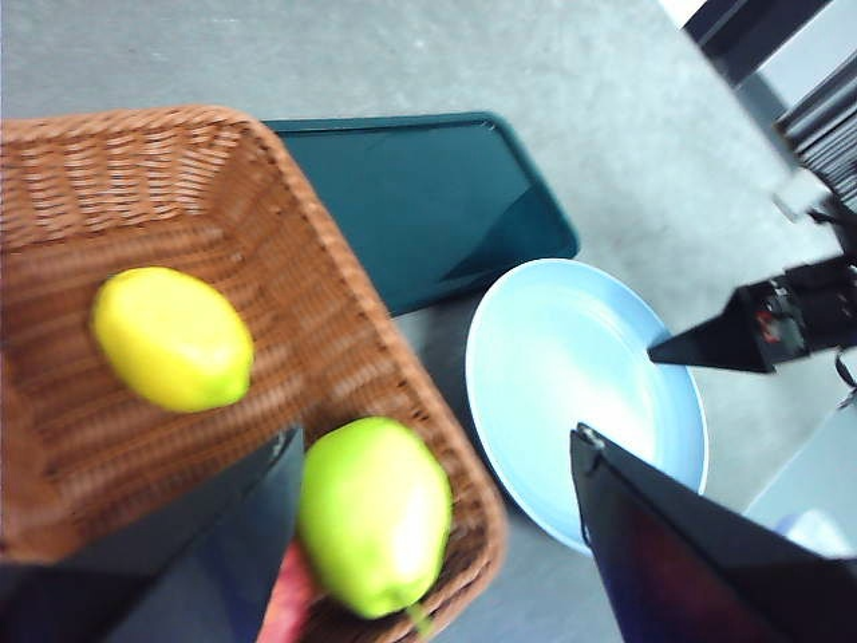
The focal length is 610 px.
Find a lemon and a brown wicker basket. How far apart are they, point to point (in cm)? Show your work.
Lemon: at (170, 338), depth ~ 27.1 cm
Brown wicker basket: at (160, 173), depth ~ 34.2 cm
Gap across the image ~ 9.8 cm
Depth gap = 34.2 - 27.1 = 7.1 cm
Straight-line distance = sqrt(gap across the image**2 + depth gap**2) = sqrt(9.8**2 + 7.1**2) = 12.1 cm
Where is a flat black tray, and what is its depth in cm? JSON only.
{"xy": [402, 201], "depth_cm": 46.3}
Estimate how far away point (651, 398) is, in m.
0.505
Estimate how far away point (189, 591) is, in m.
0.083
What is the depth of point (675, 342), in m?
0.485
